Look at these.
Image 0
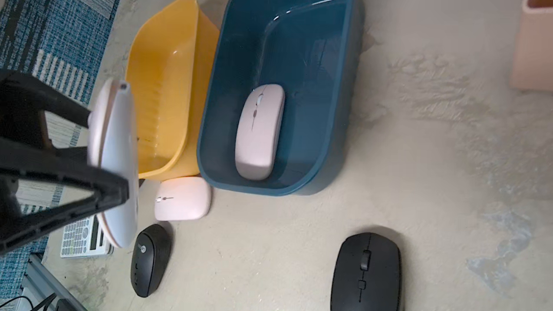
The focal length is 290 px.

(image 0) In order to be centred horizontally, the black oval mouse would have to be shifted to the right.
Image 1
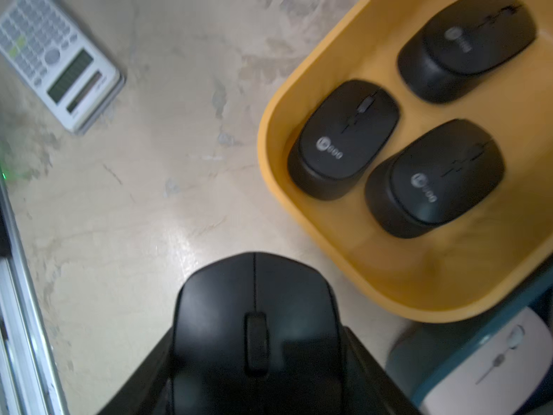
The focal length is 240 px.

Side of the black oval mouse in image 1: right.
